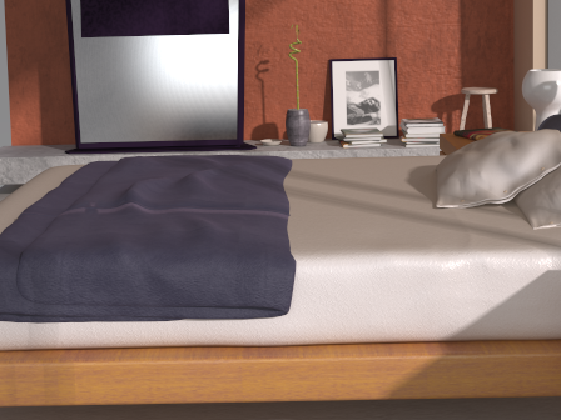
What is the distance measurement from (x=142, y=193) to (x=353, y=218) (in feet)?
2.42

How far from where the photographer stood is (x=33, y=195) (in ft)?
13.4

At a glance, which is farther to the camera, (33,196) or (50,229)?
(33,196)

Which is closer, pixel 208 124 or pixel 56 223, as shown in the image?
pixel 56 223

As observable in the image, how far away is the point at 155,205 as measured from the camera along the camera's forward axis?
365cm

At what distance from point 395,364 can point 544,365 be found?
400 millimetres

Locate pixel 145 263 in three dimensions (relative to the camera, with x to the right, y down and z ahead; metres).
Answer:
(-0.37, 0.14, 3.03)

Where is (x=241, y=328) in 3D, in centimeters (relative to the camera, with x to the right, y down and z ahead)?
(-11, 32, 309)

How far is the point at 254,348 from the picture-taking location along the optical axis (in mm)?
3119

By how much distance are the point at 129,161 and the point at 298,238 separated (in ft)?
4.67

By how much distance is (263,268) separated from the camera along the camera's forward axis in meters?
3.03

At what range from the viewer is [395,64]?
7566 mm

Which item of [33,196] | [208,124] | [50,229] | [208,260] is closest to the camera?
[208,260]

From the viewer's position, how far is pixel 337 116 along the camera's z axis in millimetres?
7580

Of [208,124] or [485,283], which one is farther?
[208,124]

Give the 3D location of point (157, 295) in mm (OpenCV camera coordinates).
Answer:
(-335, 231, 3034)

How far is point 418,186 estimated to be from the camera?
4.06 m

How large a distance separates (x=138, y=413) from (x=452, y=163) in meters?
1.39

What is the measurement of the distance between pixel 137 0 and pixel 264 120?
124 cm

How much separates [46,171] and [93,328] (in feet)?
5.53

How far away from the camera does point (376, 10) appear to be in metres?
7.52

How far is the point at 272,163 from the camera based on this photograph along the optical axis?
4.55 m

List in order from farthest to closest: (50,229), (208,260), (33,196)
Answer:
(33,196)
(50,229)
(208,260)
